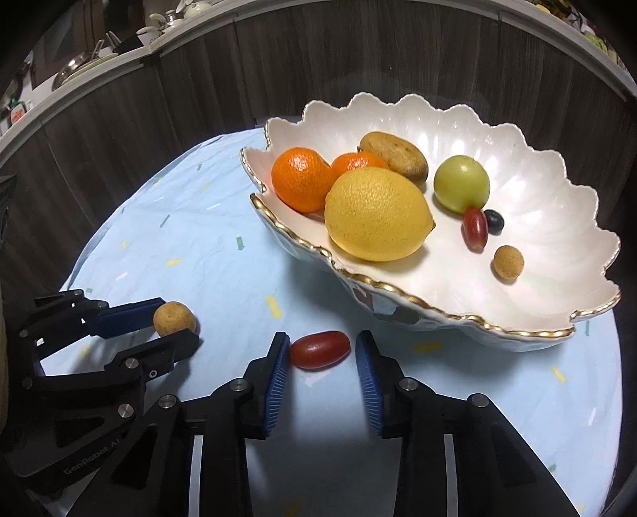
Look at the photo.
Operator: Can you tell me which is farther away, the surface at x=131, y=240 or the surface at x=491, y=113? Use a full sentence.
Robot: Of the surface at x=131, y=240 and the surface at x=491, y=113, the one sitting further away is the surface at x=491, y=113.
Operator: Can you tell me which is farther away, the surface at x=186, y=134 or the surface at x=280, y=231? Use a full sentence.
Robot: Of the surface at x=186, y=134 and the surface at x=280, y=231, the one sitting further away is the surface at x=186, y=134.
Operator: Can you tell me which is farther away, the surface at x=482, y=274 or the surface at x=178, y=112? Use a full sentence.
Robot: Of the surface at x=482, y=274 and the surface at x=178, y=112, the one sitting further away is the surface at x=178, y=112.
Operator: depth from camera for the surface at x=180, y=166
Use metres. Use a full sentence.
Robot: Relative to the camera, the surface at x=180, y=166 sits at a depth of 0.283 m.
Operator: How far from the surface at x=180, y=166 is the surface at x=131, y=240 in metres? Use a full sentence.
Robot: Going straight from the surface at x=131, y=240 to the surface at x=180, y=166 covers 0.149 m.
